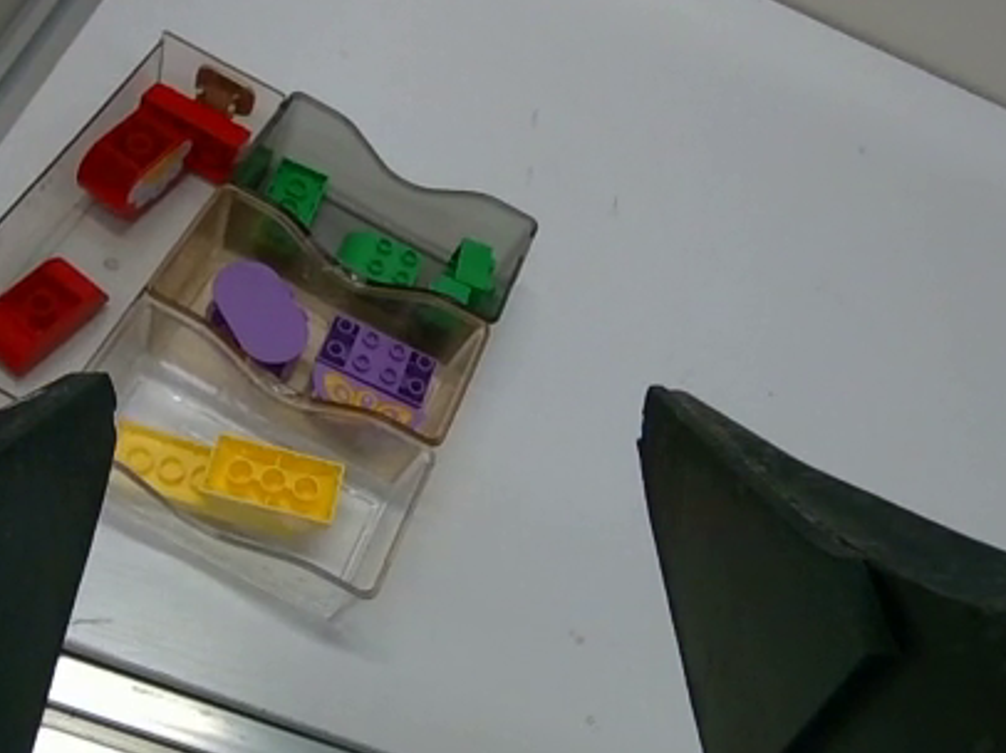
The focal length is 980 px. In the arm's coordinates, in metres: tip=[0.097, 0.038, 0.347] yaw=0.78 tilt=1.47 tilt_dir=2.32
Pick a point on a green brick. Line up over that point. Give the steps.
Green brick: at (380, 258)
Going straight down, the gripper lands at: (157, 740)
Error right in the picture ≈ 0.085 m
Error up in the picture ≈ 0.256 m
Picture right, in the arm's axes = (cos(yaw), sin(yaw)) = (cos(0.78), sin(0.78)) = (0.711, 0.703)
Picture up, in the arm's axes = (-sin(yaw), cos(yaw)) = (-0.703, 0.711)
Move = error right · picture right + error up · picture up = 0.085 · (0.711, 0.703) + 0.256 · (-0.703, 0.711) = (-0.120, 0.242) m
Goal = tip + move = (0.097, 0.038) + (-0.120, 0.242) = (-0.023, 0.280) m
Distance to move = √((-0.120)² + 0.242²) = 0.270 m
Lined up already (within 0.02 m)? 0.270 ≥ 0.02, so no
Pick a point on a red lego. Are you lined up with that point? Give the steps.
Red lego: at (50, 305)
Going straight down, the gripper lands at: (157, 740)
Error right in the picture ≈ -0.084 m
Error up in the picture ≈ 0.189 m
Picture right, in the arm's axes = (cos(yaw), sin(yaw)) = (cos(0.78), sin(0.78)) = (0.711, 0.703)
Picture up, in the arm's axes = (-sin(yaw), cos(yaw)) = (-0.703, 0.711)
Move = error right · picture right + error up · picture up = -0.084 · (0.711, 0.703) + 0.189 · (-0.703, 0.711) = (-0.193, 0.075) m
Goal = tip + move = (0.097, 0.038) + (-0.193, 0.075) = (-0.096, 0.113) m
Distance to move = √((-0.193)² + 0.075²) = 0.207 m
Lined up (within 0.02 m)? 0.207 ≥ 0.02, so no
